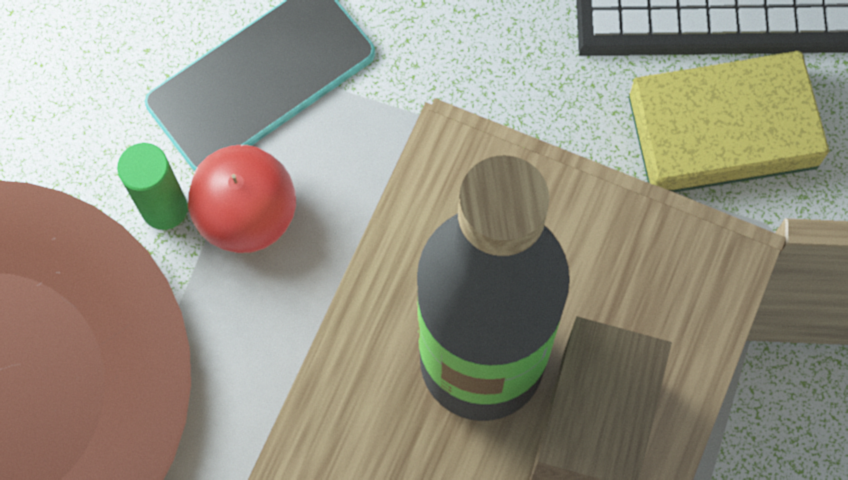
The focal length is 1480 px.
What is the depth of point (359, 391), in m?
0.71
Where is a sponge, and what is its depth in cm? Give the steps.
Pixel: (728, 122)
Edge pixels: (637, 137), (817, 108)
Apparent size = √((817 − 637)² + (137 − 108)²) = 182 px
Real size ≈ 11.4 cm
Depth = focal length × real size / apparent size = 1480 × 11.4 / 182 = 92.7 cm
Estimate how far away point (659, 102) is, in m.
0.93
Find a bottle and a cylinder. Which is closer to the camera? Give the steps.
Bottle: at (491, 293), depth ≈ 54.0 cm
Cylinder: at (152, 185), depth ≈ 86.4 cm
Compare the depths: 54.0 < 86.4
Closer: bottle
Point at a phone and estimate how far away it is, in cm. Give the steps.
Pixel: (259, 77)
Edge pixels: (169, 139), (350, 17)
Apparent size = √((350 − 169)² + (139 − 17)²) = 218 px
Real size ≈ 14.3 cm
Depth = focal length × real size / apparent size = 1480 × 14.3 / 218 = 97.1 cm
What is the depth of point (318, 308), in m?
0.92
